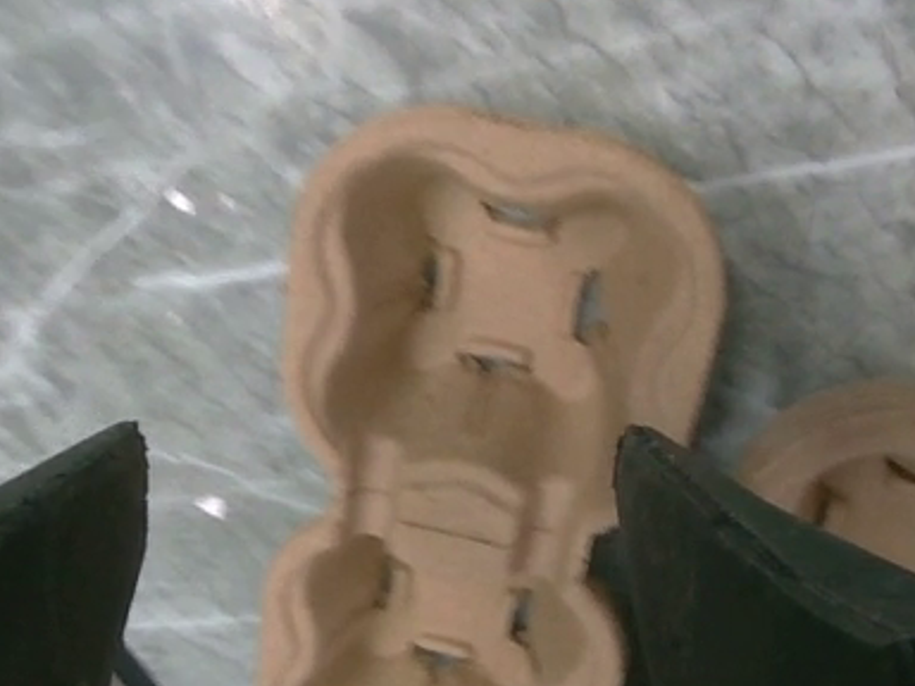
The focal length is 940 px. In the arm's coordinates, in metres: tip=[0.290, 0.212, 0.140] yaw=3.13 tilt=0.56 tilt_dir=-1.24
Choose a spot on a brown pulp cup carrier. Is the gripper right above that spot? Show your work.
Brown pulp cup carrier: at (508, 287)
Spot straight below the gripper: (490, 245)
Gap right in the picture: about 0.005 m
Gap up in the picture: about -0.012 m
Picture right, in the arm's axes = (cos(yaw), sin(yaw)) = (cos(3.13), sin(3.13)) = (-1.000, 0.012)
Picture up, in the arm's axes = (-sin(yaw), cos(yaw)) = (-0.012, -1.000)
Move = gap right * picture right + gap up * picture up = 0.005 * (-1.000, 0.012) + (-0.012) * (-0.012, -1.000) = (-0.005, 0.012) m
Target = tip + move = (0.290, 0.212) + (-0.005, 0.012) = (0.285, 0.224) m
Distance to move = sqrt((-0.005)^2 + 0.012^2) = 0.013 m
Lined up (within 0.02 m)? 0.013 < 0.02, so yes
